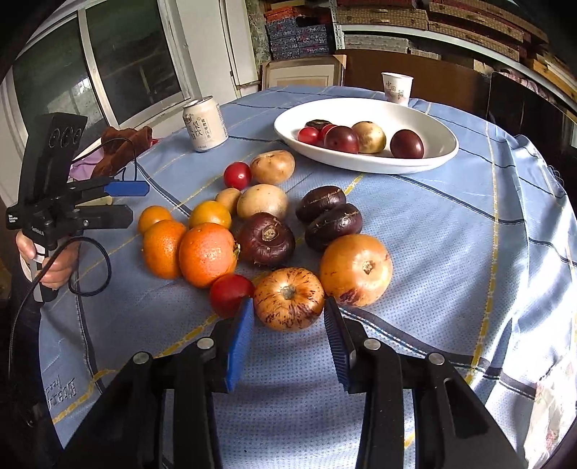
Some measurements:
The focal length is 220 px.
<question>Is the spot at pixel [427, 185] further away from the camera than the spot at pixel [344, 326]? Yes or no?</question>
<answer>yes</answer>
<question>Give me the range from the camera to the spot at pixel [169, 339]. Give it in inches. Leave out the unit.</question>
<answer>5.0</answer>
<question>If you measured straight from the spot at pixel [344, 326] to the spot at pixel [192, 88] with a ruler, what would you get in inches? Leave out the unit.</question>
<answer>64.6</answer>
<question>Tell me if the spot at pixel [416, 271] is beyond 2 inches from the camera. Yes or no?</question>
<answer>yes</answer>
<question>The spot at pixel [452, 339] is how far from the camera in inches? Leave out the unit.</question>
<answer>4.0</answer>
